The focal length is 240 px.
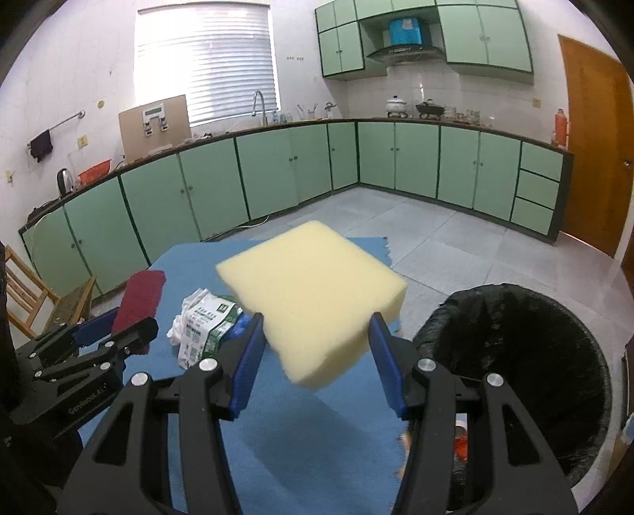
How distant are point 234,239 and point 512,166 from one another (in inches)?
86.19

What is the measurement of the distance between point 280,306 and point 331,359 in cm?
3.7

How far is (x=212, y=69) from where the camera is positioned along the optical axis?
4.953ft

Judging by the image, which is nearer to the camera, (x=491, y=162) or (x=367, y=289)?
(x=367, y=289)

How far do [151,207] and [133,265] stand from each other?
0.416 metres

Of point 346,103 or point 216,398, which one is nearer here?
point 216,398

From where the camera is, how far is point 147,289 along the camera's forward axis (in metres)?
0.172

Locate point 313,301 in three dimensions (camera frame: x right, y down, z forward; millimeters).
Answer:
(-3, 22, 122)

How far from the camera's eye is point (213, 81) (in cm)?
157.3

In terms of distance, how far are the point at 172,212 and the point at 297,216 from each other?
989mm

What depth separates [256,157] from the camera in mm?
1679

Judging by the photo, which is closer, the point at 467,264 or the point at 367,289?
the point at 367,289

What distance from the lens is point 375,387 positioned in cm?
23.5

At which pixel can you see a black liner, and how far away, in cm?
(515, 357), 29.1 cm

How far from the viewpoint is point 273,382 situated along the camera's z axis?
255mm

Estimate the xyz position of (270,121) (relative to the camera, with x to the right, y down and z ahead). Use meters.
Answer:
(-0.478, -1.362, 2.105)

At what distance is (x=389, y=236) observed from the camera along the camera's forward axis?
1.554 metres

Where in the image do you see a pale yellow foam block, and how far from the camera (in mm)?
[313,293], 125 mm

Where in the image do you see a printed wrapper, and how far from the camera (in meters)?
(206, 321), 0.268 meters

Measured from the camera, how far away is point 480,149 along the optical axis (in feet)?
4.717
